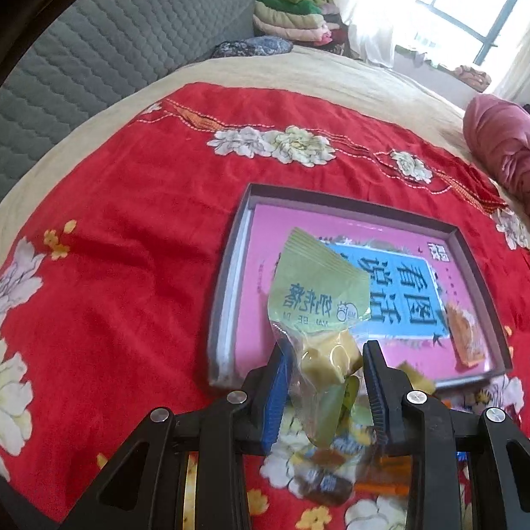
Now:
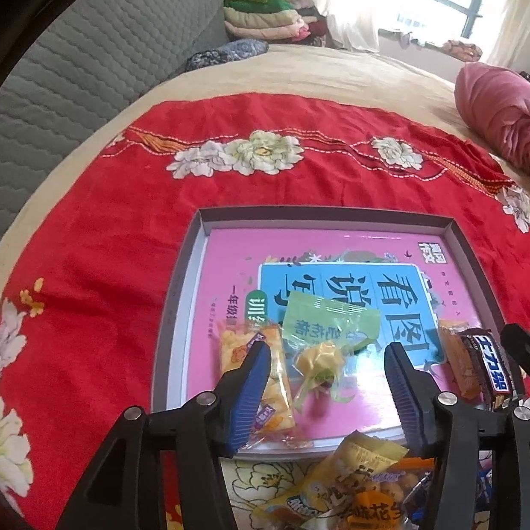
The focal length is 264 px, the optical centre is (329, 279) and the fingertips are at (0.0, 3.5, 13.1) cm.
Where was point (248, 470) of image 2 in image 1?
[290, 415]
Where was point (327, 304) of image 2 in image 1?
[358, 278]
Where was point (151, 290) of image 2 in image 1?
[202, 246]
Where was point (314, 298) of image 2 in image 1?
[347, 273]
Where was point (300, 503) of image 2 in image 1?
[344, 441]
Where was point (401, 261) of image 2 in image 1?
[415, 254]
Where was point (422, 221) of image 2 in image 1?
[432, 225]
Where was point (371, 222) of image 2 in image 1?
[393, 219]
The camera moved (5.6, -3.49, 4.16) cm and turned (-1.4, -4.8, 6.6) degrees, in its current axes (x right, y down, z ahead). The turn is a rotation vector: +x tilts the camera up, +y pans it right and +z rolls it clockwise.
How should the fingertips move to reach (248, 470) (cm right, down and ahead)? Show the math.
Match in image 1: (290, 415)
Lens distortion: too large to triangulate
Depth ≈ 14.6 cm
Right of the camera ≈ -5.8 cm
Down from the camera ≈ 13.8 cm
From the fingertips = (right, down, depth) - fingertips = (-5.8, 13.8, 14.6) - (0.0, 3.5, 13.1) = (-5.8, 10.3, 1.5) cm
Would closing now pinch that exact spot? no
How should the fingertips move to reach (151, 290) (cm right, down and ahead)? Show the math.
Match in image 1: (202, 246)
Lens distortion: too large to triangulate
Depth ≈ 20.4 cm
Right of the camera ≈ -16.5 cm
Down from the camera ≈ 1.0 cm
From the fingertips = (right, down, depth) - fingertips = (-16.5, 1.0, 20.4) - (0.0, 3.5, 13.1) = (-16.5, -2.5, 7.3) cm
Would closing now pinch that exact spot? no
